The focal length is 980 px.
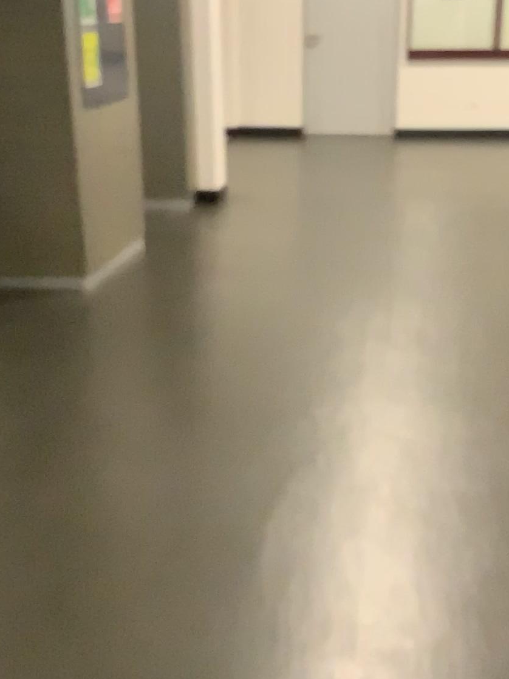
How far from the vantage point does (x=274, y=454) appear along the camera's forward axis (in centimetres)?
320

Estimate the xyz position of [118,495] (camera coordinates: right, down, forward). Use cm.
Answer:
(-41, 47, 295)

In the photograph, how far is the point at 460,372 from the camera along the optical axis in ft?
12.6

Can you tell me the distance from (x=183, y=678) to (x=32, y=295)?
10.1 ft

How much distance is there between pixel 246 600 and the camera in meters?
2.41

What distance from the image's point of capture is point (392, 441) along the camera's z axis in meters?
3.27

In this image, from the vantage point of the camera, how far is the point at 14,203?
4.89m

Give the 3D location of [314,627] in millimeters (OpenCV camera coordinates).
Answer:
(143, 682, 2298)

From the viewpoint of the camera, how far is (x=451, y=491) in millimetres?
2923

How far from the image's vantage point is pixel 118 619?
2.34m

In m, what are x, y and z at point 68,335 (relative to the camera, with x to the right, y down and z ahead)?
(-0.82, -0.01, 4.35)

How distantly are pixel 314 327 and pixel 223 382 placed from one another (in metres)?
0.74

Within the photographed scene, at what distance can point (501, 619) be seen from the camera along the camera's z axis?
91.0 inches

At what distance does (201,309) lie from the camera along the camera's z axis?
470 centimetres

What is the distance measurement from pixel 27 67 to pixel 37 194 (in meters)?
0.60
